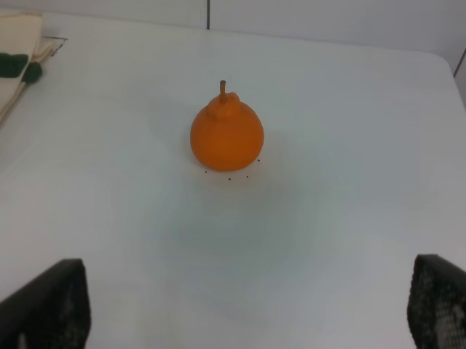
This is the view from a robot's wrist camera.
- Determine if the end effector, advanced 100 mm along its pointing direction, would still be short of the orange. (Y/N)
- Y
- Is the pointing axis of your fingers within 41 mm of the orange? (Y/N)
- N
